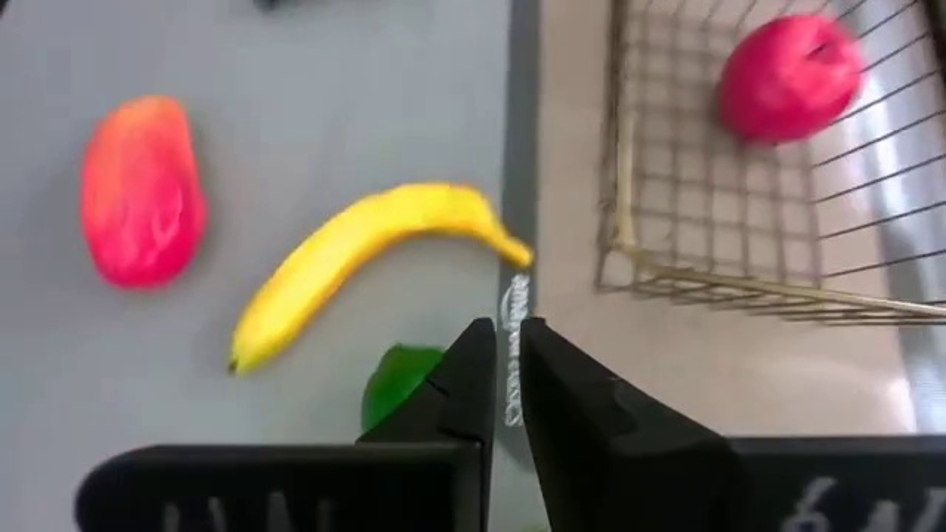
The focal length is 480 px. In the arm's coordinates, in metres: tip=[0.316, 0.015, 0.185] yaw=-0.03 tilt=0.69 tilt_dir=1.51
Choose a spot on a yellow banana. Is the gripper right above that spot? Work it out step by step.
Yellow banana: at (422, 207)
Going straight down, the gripper lands at: (479, 394)
Offset right in the picture ≈ -0.036 m
Offset up in the picture ≈ 0.107 m
Picture right, in the arm's axes = (cos(yaw), sin(yaw)) = (cos(-0.03), sin(-0.03)) = (1.000, -0.030)
Picture up, in the arm's axes = (-sin(yaw), cos(yaw)) = (0.030, 1.000)
Move = offset right · picture right + offset up · picture up = -0.036 · (1.000, -0.030) + 0.107 · (0.030, 1.000) = (-0.033, 0.108) m
Goal = tip + move = (0.316, 0.015) + (-0.033, 0.108) = (0.283, 0.123) m
Length of the move = √((-0.033)² + 0.108²) = 0.113 m
Lined up (within 0.02 m)? 0.113 ≥ 0.02, so no
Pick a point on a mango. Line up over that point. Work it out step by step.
Mango: at (142, 206)
Going straight down, the gripper lands at: (479, 394)
Offset right in the picture ≈ -0.187 m
Offset up in the picture ≈ 0.093 m
Picture right, in the arm's axes = (cos(yaw), sin(yaw)) = (cos(-0.03), sin(-0.03)) = (1.000, -0.030)
Picture up, in the arm's axes = (-sin(yaw), cos(yaw)) = (0.030, 1.000)
Move = offset right · picture right + offset up · picture up = -0.187 · (1.000, -0.030) + 0.093 · (0.030, 1.000) = (-0.184, 0.099) m
Goal = tip + move = (0.316, 0.015) + (-0.184, 0.099) = (0.132, 0.114) m
Length of the move = √((-0.184)² + 0.099²) = 0.209 m
Lined up to begin with (within 0.02 m)? 0.209 ≥ 0.02, so no
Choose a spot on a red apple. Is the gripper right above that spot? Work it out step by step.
Red apple: at (790, 83)
Going straight down, the gripper lands at: (479, 394)
Offset right in the picture ≈ 0.190 m
Offset up in the picture ≈ 0.183 m
Picture right, in the arm's axes = (cos(yaw), sin(yaw)) = (cos(-0.03), sin(-0.03)) = (1.000, -0.030)
Picture up, in the arm's axes = (-sin(yaw), cos(yaw)) = (0.030, 1.000)
Move = offset right · picture right + offset up · picture up = 0.190 · (1.000, -0.030) + 0.183 · (0.030, 1.000) = (0.195, 0.177) m
Goal = tip + move = (0.316, 0.015) + (0.195, 0.177) = (0.511, 0.192) m
Length of the move = √(0.195² + 0.177²) = 0.263 m
Lined up (within 0.02 m)? 0.263 ≥ 0.02, so no
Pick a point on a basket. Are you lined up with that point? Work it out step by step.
Basket: at (766, 231)
Going straight down, the gripper lands at: (479, 394)
Offset right in the picture ≈ 0.202 m
Offset up in the picture ≈ 0.112 m
Picture right, in the arm's axes = (cos(yaw), sin(yaw)) = (cos(-0.03), sin(-0.03)) = (1.000, -0.030)
Picture up, in the arm's axes = (-sin(yaw), cos(yaw)) = (0.030, 1.000)
Move = offset right · picture right + offset up · picture up = 0.202 · (1.000, -0.030) + 0.112 · (0.030, 1.000) = (0.205, 0.106) m
Goal = tip + move = (0.316, 0.015) + (0.205, 0.106) = (0.521, 0.121) m
Length of the move = √(0.205² + 0.106²) = 0.231 m
Lined up (within 0.02 m)? 0.231 ≥ 0.02, so no
